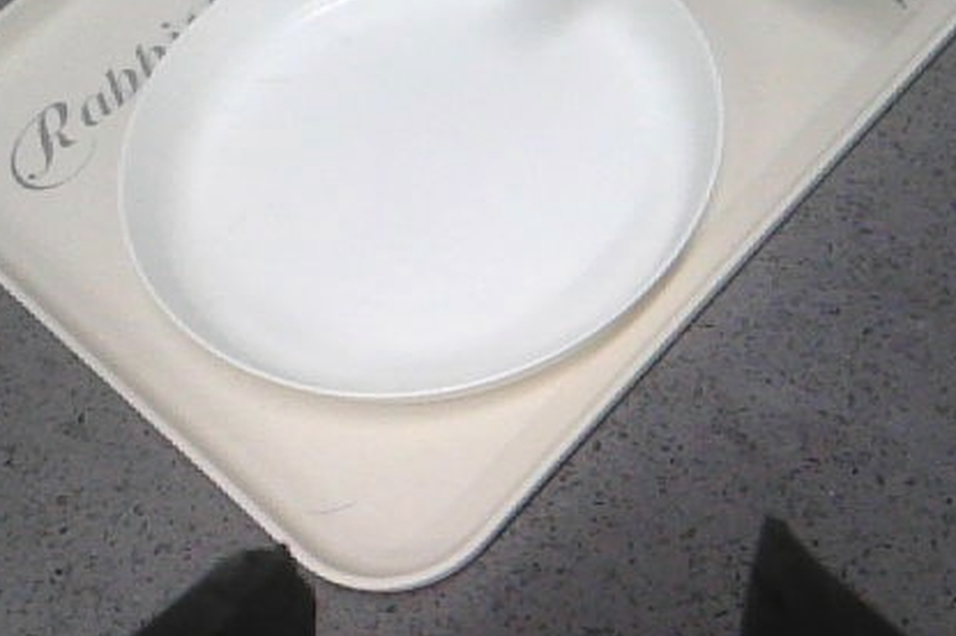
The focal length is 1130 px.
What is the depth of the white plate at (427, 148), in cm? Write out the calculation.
Physical span: about 18.3 cm
Edges: (125, 155), (717, 155)
Span in the image = 717 - 125 = 592 px
Distance = focal length * physical span / span in the image = 1130 * 18.3 / 592 = 34.9 cm
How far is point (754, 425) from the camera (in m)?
0.308
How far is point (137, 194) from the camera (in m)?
0.349
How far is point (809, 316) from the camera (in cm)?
32.1
